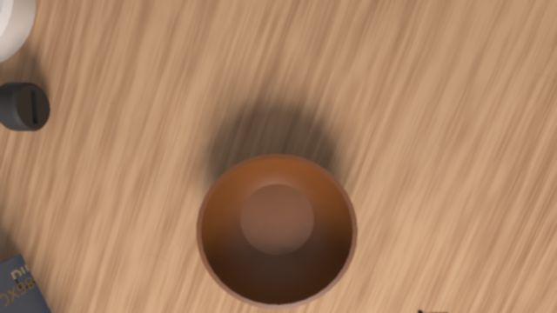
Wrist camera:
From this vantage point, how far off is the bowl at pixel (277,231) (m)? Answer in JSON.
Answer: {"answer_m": 0.215}
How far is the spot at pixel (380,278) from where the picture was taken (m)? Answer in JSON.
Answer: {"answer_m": 0.223}
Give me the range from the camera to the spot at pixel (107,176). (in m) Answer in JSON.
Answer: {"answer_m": 0.215}
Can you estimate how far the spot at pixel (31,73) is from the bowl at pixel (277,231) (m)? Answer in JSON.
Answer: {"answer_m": 0.196}
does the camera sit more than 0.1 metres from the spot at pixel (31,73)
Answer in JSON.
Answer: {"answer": true}
